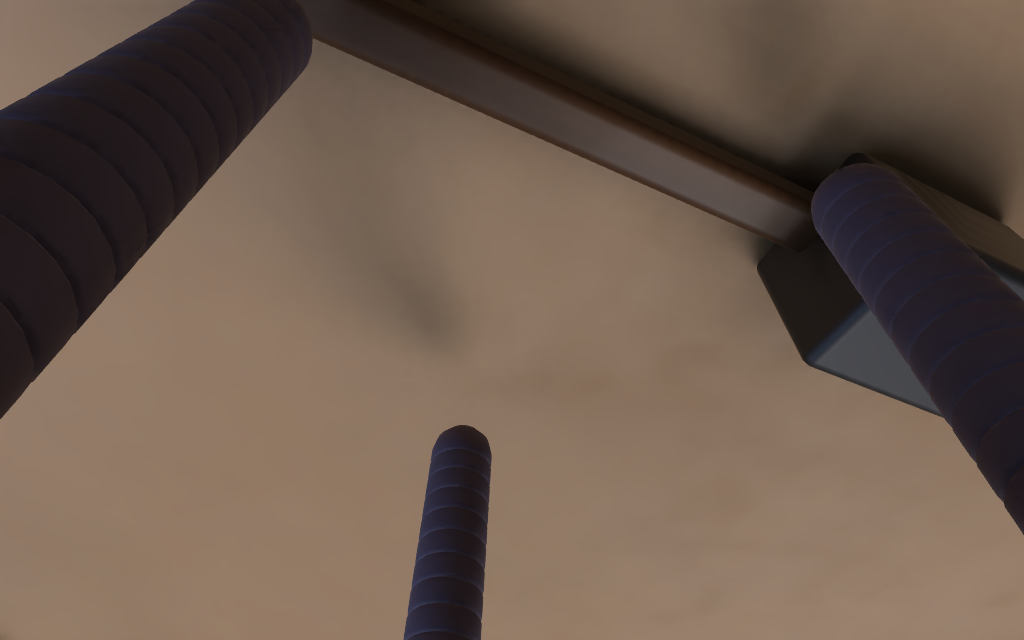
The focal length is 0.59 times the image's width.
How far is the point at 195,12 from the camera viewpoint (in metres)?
0.082

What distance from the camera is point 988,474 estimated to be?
77 mm

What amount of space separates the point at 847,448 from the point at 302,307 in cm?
19.8

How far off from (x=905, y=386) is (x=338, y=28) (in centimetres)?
15.0

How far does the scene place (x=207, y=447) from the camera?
23.1 centimetres

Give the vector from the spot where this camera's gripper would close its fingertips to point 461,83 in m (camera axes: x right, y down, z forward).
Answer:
(-0.015, -0.034, -0.009)

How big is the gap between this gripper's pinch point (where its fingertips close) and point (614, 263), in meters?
0.044

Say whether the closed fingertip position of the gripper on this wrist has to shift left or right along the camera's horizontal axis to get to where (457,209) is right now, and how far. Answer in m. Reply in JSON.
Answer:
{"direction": "left", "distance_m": 0.019}

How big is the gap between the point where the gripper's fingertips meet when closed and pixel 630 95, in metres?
0.044

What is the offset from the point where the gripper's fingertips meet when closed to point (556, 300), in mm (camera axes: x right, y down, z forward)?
(9, 10, 45)

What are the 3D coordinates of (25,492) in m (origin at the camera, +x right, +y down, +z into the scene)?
(-0.198, 0.070, 0.251)

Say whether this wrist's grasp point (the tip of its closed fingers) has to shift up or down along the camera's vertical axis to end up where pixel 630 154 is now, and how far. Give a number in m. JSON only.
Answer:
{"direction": "up", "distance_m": 0.021}

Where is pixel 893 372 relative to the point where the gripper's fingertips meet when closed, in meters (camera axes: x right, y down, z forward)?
(0.085, 0.028, 0.004)

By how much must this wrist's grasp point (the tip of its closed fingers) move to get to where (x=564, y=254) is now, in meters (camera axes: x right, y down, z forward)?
(0.011, -0.002, 0.034)

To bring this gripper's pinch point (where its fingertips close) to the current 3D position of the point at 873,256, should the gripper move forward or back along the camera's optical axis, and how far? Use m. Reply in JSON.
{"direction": "back", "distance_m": 0.037}

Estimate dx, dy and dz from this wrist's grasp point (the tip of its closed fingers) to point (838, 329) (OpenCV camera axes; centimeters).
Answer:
(6.9, 1.8, -0.3)

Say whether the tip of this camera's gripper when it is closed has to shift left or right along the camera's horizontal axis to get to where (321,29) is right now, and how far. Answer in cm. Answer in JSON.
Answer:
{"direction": "left", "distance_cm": 4.3}

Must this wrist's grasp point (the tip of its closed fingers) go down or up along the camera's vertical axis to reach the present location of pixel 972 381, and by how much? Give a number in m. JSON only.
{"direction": "down", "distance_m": 0.024}

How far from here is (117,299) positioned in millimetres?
187
